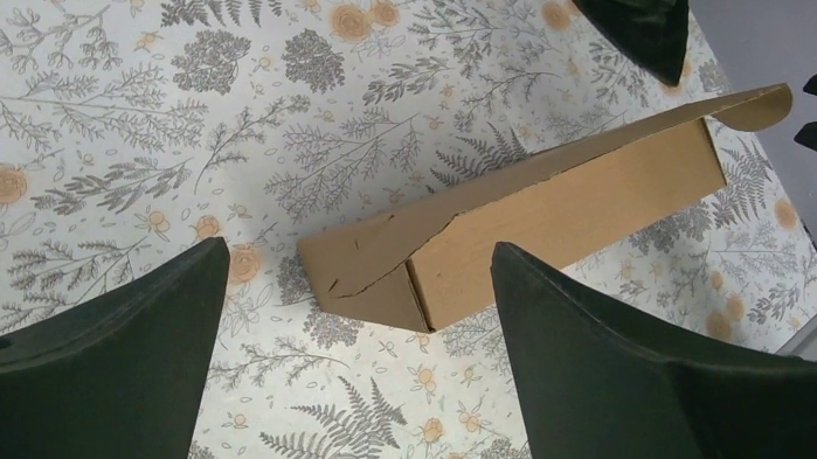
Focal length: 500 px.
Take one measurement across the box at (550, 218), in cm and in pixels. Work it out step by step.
True size ~ 30.7 cm
Edges: (319, 303), (716, 158)
Apparent size = sqrt((716 - 319)**2 + (303 - 158)**2) = 423 px
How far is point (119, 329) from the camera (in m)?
0.082
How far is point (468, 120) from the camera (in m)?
0.511
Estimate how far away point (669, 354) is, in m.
0.067
